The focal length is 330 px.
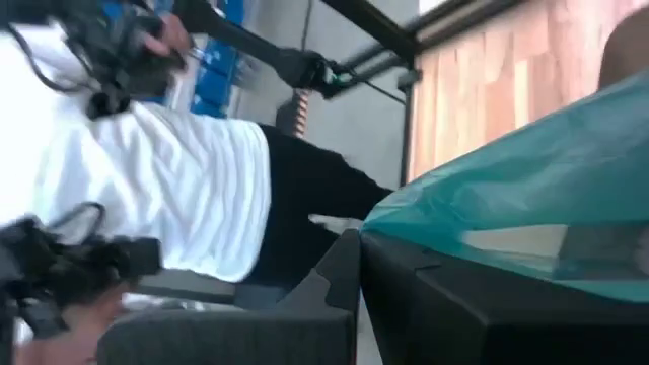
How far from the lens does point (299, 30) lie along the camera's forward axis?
291.4 cm

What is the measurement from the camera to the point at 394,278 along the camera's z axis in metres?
0.070

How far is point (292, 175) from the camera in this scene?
0.737m

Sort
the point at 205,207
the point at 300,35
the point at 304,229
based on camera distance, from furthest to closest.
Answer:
the point at 300,35 → the point at 304,229 → the point at 205,207

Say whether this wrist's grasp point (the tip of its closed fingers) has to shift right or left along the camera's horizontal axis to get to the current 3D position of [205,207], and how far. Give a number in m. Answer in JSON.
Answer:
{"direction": "left", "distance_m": 0.238}

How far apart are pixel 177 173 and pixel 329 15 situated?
7.969 feet

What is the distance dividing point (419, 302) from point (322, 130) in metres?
2.309

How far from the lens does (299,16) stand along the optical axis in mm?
2979

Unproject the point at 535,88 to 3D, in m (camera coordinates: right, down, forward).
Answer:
(0.290, -0.132, 0.448)

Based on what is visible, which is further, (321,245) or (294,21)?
(294,21)

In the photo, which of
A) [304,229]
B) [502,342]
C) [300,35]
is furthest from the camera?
[300,35]

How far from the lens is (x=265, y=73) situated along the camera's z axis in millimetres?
3433

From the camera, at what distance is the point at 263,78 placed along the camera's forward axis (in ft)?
11.335

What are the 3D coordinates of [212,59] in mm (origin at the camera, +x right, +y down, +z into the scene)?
(-1231, -1363, 3550)

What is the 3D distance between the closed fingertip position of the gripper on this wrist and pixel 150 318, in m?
0.078

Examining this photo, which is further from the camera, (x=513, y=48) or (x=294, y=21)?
(x=294, y=21)

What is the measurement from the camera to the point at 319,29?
8.720 ft

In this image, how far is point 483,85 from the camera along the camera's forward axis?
51.5 centimetres

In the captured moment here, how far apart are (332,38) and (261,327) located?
269.1cm

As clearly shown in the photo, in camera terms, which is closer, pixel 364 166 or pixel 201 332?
pixel 201 332

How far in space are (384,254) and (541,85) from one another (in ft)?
1.576

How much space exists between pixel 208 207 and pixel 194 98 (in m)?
3.199

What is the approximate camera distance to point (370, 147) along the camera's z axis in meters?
1.888

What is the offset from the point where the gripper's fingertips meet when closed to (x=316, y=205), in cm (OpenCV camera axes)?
(-3.1, 3.0, 66.4)

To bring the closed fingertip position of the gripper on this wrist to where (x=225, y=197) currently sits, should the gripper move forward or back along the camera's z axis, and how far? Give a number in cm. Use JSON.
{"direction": "forward", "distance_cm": 53.8}

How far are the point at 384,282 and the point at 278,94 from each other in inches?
123.75

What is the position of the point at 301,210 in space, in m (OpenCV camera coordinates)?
(-0.054, 0.059, 0.749)
